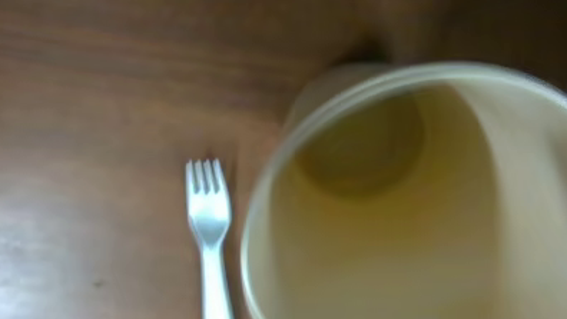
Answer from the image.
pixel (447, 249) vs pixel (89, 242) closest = Pixel (447, 249)
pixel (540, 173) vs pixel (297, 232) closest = Pixel (540, 173)
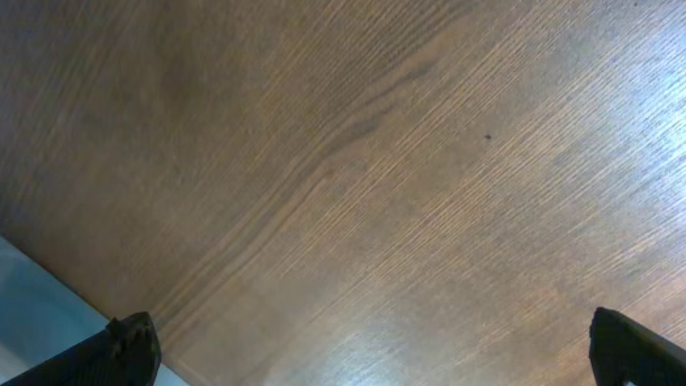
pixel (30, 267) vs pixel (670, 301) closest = Pixel (670, 301)
